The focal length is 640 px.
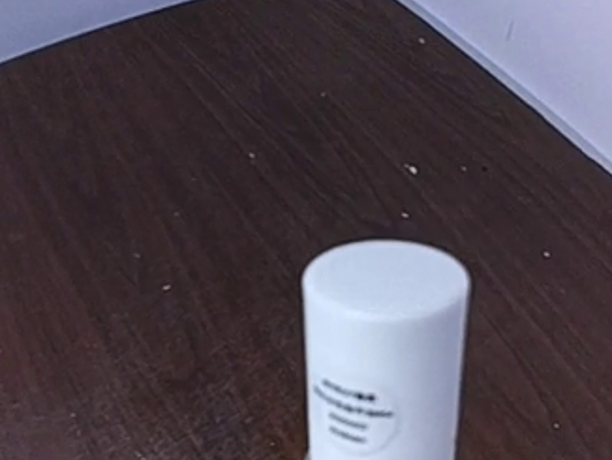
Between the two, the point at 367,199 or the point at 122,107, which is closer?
the point at 367,199

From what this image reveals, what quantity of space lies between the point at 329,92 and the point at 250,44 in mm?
116

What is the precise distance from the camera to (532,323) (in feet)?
1.50

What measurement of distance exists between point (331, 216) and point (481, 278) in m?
0.13

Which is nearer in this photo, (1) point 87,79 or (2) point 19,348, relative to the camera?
(2) point 19,348

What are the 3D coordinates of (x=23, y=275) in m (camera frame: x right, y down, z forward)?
(-0.219, 0.033, 0.461)

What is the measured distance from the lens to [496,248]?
502mm

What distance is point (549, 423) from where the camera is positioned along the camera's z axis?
0.40 meters

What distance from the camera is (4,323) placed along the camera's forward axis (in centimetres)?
43.2

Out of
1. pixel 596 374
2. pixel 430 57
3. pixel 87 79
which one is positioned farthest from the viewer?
pixel 430 57

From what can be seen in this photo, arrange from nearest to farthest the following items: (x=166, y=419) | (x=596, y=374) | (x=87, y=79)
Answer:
(x=166, y=419) → (x=596, y=374) → (x=87, y=79)

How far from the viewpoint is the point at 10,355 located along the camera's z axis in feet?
1.36

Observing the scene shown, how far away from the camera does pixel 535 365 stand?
0.43m

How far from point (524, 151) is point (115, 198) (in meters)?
0.38

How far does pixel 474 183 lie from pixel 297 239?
171 millimetres

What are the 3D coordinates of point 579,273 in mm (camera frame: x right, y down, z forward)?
(224, 35, 490)

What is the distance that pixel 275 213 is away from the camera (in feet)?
1.69

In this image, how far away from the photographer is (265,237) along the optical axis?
498mm

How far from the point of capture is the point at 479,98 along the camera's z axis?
0.63m

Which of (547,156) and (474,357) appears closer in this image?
(474,357)

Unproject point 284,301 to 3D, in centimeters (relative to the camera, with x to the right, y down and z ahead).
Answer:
(-1.6, 5.1, 46.0)

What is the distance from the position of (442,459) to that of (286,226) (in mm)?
445

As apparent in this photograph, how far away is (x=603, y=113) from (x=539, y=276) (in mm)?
219
